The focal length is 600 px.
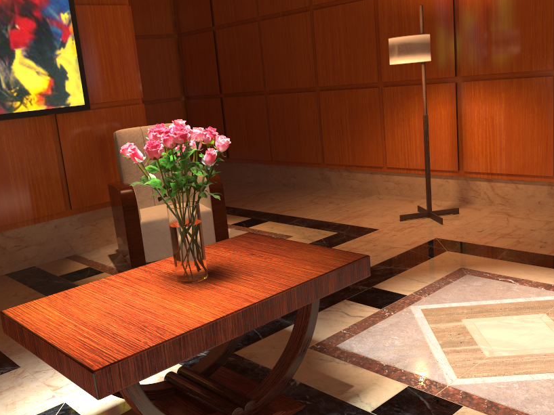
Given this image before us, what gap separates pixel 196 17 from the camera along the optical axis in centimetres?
736

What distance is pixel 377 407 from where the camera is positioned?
226 centimetres

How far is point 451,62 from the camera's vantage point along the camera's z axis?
198 inches

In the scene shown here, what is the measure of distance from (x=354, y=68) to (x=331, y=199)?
1284 mm

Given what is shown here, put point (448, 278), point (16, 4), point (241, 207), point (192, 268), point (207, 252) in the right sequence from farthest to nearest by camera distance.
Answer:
point (241, 207) > point (16, 4) > point (448, 278) > point (207, 252) > point (192, 268)

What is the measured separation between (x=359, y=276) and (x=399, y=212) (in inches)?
117

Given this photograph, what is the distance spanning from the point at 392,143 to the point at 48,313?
4.18 m

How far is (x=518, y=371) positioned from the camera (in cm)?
243

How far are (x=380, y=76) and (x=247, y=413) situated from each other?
4.10m

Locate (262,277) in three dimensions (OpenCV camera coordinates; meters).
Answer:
(-0.05, 0.26, 2.19)

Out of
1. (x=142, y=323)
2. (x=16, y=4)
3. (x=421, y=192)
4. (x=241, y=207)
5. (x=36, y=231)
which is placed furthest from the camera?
(x=241, y=207)

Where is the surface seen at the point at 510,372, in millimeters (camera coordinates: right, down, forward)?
(931, 661, 2427)

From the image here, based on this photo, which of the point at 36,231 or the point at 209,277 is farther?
the point at 36,231

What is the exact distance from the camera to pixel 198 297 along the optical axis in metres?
2.05

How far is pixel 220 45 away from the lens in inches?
282

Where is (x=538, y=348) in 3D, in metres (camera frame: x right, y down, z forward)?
(1.12, 0.60, 2.60)

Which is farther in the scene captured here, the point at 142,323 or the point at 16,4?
the point at 16,4

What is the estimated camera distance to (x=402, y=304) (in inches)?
126

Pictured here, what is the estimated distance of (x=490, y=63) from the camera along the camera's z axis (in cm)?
479

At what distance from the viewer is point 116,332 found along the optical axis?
5.96ft

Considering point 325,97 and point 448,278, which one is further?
point 325,97

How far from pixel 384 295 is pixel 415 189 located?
247cm

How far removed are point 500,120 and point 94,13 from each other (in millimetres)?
3325
